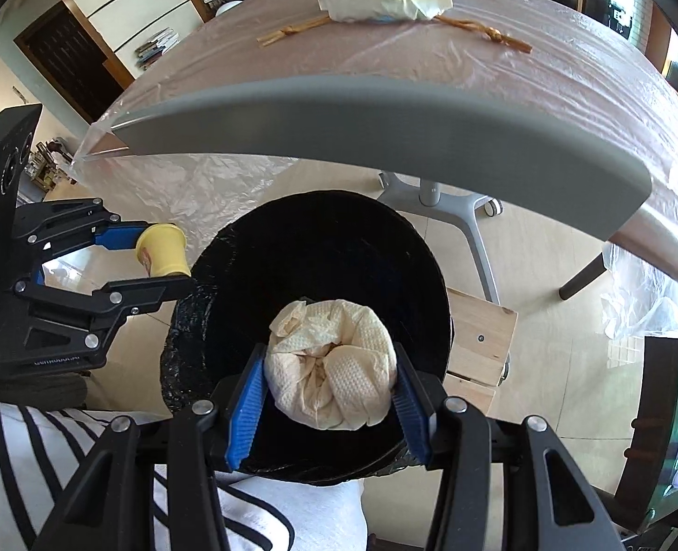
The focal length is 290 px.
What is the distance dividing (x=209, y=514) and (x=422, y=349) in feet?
0.608

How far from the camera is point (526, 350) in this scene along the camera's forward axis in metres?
0.753

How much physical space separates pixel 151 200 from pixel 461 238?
0.904 meters

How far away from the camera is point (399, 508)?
26.51 inches

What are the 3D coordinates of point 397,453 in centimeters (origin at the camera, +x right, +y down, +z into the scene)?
(4.1, 12.0, 16.5)

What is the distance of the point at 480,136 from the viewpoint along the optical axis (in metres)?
0.077

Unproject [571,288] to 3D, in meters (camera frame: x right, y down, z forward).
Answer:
(0.787, 0.035, 0.727)

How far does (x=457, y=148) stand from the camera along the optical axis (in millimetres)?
86

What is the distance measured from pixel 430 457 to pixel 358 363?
0.150 feet

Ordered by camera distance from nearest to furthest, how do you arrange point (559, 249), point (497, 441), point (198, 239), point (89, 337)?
1. point (497, 441)
2. point (89, 337)
3. point (198, 239)
4. point (559, 249)

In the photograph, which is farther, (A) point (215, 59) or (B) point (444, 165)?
(A) point (215, 59)

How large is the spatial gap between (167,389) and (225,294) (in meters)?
0.116

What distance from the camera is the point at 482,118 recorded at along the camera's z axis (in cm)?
7.2

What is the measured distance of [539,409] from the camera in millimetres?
673

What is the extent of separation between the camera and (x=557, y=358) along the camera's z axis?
715mm

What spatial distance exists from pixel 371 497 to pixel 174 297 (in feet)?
2.998

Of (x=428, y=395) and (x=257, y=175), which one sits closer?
(x=428, y=395)

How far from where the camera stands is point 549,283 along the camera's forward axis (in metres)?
0.808

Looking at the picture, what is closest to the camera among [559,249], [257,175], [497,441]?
[497,441]

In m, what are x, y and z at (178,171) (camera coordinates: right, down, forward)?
(-0.252, -0.166, 0.379)

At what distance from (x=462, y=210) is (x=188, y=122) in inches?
30.52

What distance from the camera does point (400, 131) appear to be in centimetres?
9.1
